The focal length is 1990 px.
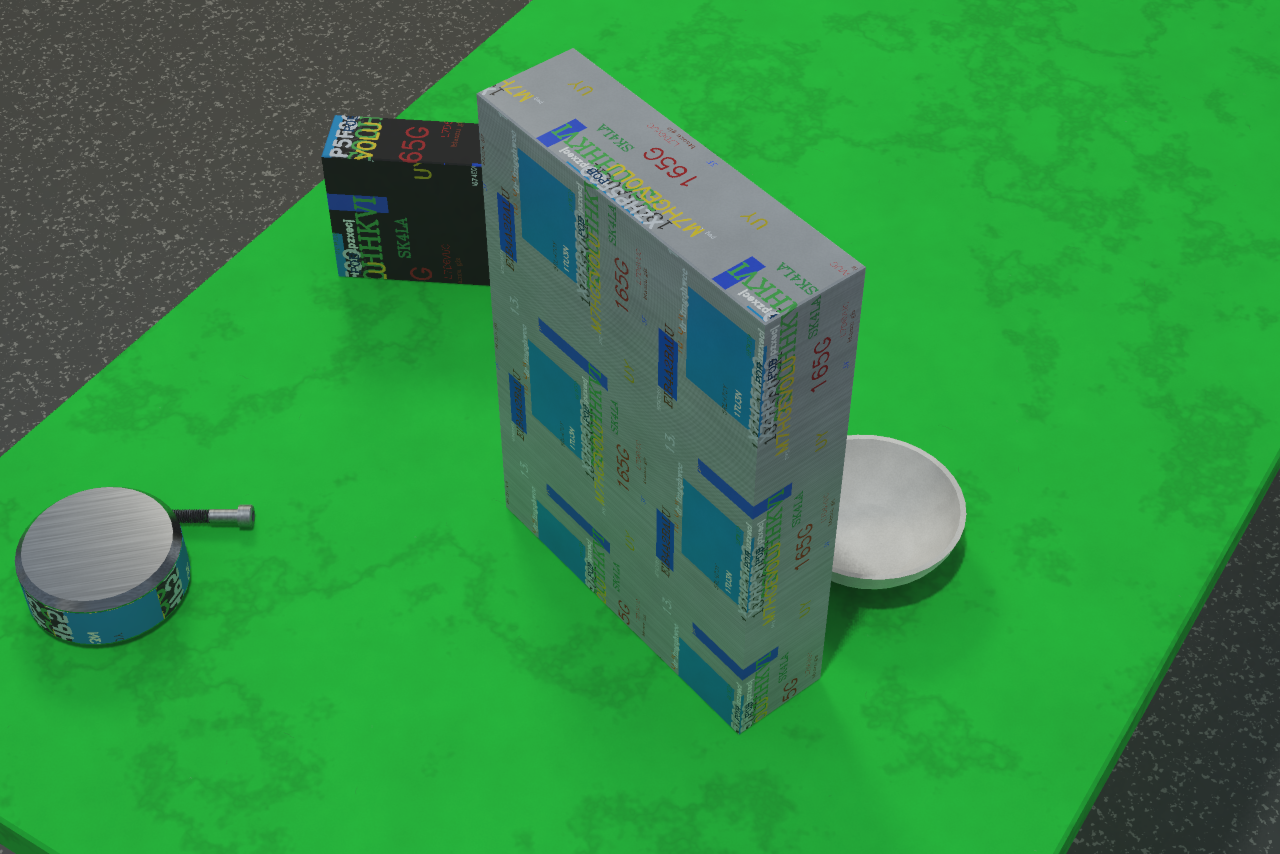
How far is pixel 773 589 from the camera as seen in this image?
0.92 meters

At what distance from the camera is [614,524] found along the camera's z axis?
98.4cm

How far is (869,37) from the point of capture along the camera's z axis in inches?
54.74

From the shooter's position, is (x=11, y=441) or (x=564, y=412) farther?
(x=11, y=441)

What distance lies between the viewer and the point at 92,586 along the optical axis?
1003mm

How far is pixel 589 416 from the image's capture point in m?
0.95

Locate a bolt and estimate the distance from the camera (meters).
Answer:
[219, 516], 1.070 meters

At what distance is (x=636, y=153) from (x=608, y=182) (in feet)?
0.07

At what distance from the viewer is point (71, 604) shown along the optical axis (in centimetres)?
99.7

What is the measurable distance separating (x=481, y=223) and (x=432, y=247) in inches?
1.48

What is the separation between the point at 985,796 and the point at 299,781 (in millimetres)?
332

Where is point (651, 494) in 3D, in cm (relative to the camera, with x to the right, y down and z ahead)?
(0.5, 3.2, 93.4)

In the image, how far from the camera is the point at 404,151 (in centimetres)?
115.2

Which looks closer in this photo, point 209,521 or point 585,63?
point 585,63

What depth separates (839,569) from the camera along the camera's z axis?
39.95 inches

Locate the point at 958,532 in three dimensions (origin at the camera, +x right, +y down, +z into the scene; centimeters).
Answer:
(16.6, 5.5, 103.2)

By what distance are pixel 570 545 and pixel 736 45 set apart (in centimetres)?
48.6

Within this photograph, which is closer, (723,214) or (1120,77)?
(723,214)

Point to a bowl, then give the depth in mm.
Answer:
(894, 514), 1079 mm
